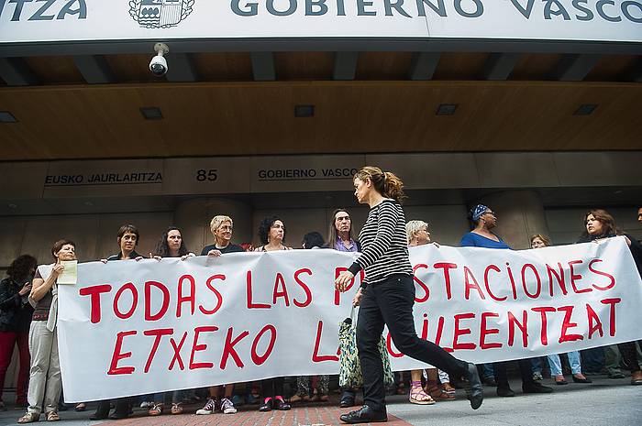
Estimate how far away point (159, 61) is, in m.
4.867
